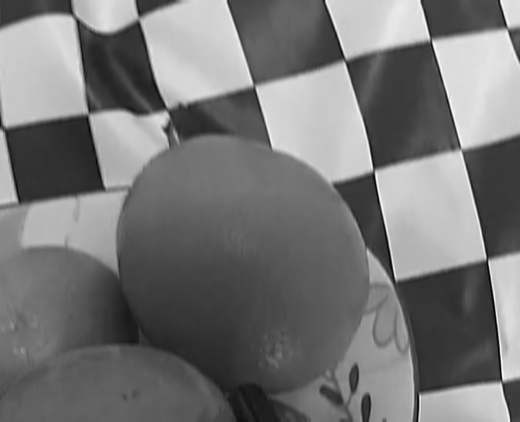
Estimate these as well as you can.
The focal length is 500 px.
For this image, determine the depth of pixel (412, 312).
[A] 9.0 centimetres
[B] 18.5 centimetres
[B] 18.5 centimetres
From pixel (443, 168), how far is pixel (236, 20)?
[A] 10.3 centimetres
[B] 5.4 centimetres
[A] 10.3 centimetres
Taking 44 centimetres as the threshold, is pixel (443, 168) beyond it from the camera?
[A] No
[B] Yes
[A] No
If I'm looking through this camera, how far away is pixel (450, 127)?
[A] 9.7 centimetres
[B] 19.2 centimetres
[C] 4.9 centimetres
[B] 19.2 centimetres
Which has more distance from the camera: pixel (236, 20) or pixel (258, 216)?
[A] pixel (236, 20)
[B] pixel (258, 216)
[A] pixel (236, 20)
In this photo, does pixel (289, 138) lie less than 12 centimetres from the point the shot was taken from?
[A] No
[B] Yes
[A] No
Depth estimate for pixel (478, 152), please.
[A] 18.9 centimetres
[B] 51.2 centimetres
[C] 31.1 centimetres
[A] 18.9 centimetres
